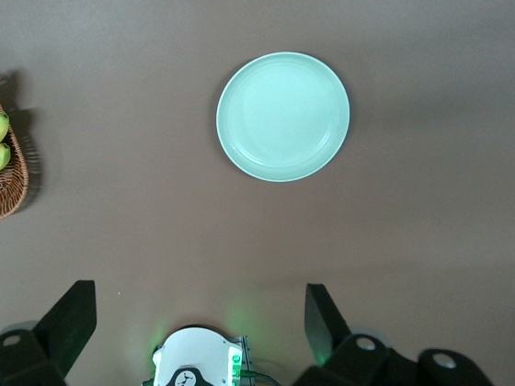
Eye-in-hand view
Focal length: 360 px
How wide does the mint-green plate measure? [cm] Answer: 19.6 cm
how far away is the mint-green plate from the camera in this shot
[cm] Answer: 54.9 cm
